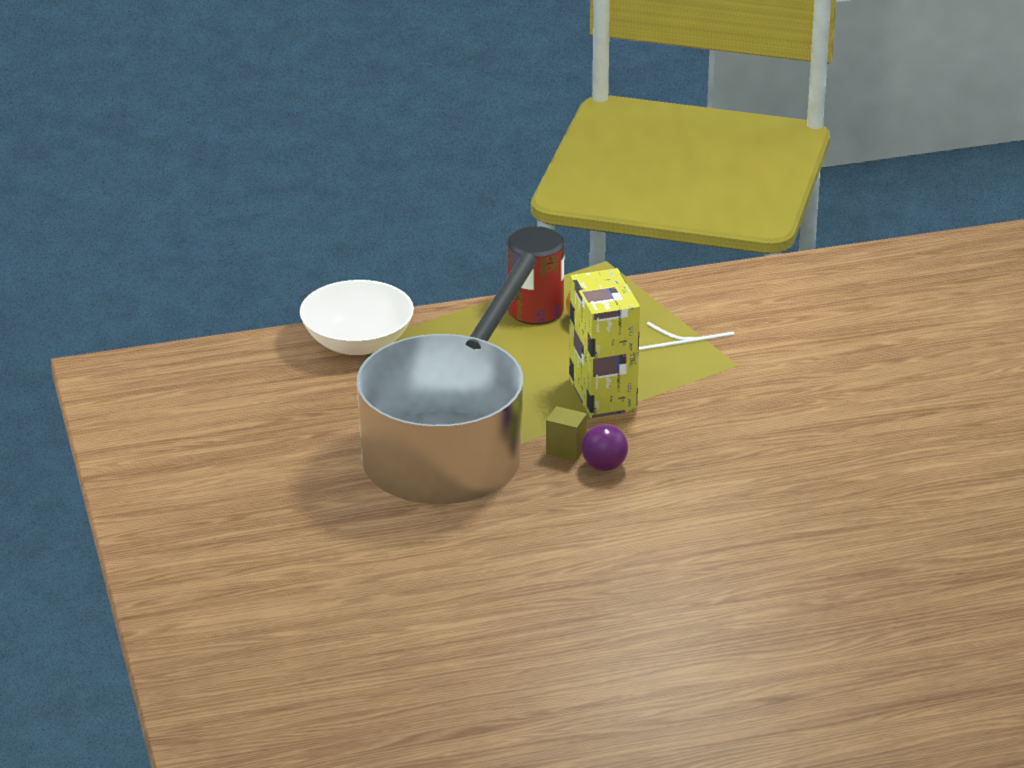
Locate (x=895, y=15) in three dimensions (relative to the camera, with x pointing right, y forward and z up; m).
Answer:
(0.744, 5.737, 0.715)

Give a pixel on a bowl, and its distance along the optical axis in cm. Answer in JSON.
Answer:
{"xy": [356, 315], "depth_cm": 385.7}

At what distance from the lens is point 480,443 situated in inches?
137.42

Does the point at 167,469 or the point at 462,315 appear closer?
the point at 167,469

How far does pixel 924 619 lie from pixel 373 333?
2.875 ft

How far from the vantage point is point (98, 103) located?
20.077 feet

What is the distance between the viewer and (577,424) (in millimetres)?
3577

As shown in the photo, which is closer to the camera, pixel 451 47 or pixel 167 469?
pixel 167 469

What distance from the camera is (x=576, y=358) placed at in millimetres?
3697

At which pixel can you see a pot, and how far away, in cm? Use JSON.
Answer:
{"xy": [444, 396], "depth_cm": 367.0}

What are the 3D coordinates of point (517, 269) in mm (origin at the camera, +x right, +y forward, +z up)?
(7, 3705, 144)

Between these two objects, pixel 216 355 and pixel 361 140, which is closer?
pixel 216 355

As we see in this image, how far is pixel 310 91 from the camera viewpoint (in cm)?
616.2

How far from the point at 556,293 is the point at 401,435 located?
1.452ft

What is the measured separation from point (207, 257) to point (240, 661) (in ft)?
7.898

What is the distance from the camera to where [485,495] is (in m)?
3.539

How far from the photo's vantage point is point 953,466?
3.590 m

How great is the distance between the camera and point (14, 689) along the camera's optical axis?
4545 mm

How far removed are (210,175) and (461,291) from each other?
667 mm
